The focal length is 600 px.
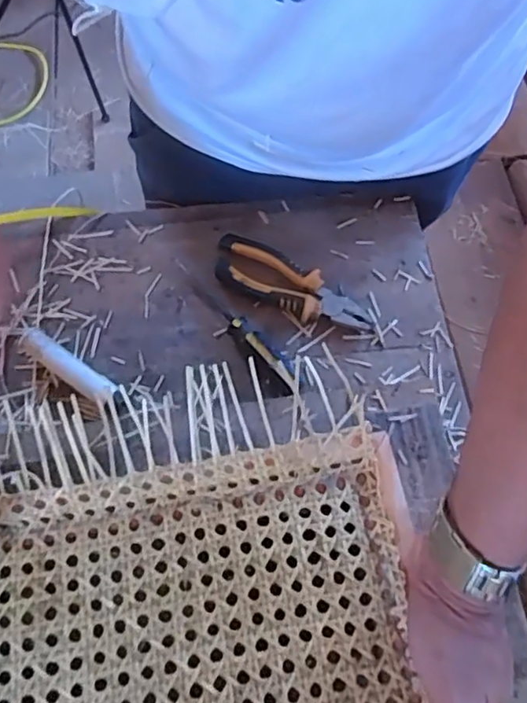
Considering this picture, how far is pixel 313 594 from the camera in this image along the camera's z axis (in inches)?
15.71

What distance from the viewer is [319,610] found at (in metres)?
0.396

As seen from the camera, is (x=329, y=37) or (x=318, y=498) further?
(x=318, y=498)

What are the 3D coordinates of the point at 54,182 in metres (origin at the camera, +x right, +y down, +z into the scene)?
(-0.541, -0.442, 1.532)

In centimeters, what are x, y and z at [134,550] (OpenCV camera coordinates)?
(-8.2, 12.5, 40.3)

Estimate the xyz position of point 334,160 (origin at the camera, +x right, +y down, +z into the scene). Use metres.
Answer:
(0.059, -0.158, 0.477)

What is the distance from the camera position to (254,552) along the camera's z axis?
0.405 metres

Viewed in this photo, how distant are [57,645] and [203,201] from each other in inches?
16.35

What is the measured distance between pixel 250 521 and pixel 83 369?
0.727 ft

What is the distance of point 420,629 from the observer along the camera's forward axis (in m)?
0.365

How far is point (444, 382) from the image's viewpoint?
0.563 m

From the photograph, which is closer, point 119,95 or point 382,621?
point 382,621

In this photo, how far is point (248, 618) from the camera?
39.2cm

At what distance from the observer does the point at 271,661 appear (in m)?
0.382

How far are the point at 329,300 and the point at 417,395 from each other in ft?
0.393

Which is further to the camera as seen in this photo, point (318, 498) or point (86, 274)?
point (86, 274)

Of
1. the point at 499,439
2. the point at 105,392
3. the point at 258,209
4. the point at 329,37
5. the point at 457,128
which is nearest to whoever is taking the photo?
the point at 329,37

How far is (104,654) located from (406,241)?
0.443 metres

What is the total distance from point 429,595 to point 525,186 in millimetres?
1348

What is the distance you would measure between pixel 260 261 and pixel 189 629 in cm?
32.1

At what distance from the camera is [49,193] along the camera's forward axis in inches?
59.85

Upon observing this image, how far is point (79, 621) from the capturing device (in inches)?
15.22

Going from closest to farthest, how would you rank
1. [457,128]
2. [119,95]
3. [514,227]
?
1. [457,128]
2. [514,227]
3. [119,95]
